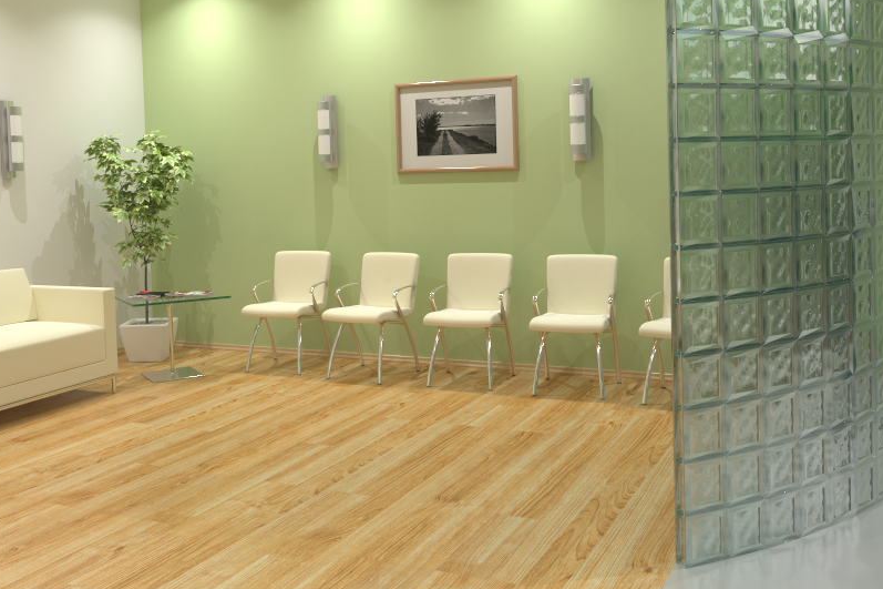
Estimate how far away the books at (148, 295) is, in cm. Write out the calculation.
Opposite edges: (129, 295), (176, 295)
Real span ≈ 35.2 cm
Span in the image = 176 - 129 = 47 px
Focal length ≈ 980 px
Depth = focal length · real span / span in the image = 980 · 35.2 / 47 = 734.0 cm
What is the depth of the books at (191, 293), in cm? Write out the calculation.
Opposite edges: (164, 295), (213, 293)
Real span ≈ 36.7 cm
Span in the image = √((213 - 164)² + (295 - 293)²) = 49 px
Depth = focal length · real span / span in the image = 980 · 36.7 / 49 = 734.0 cm
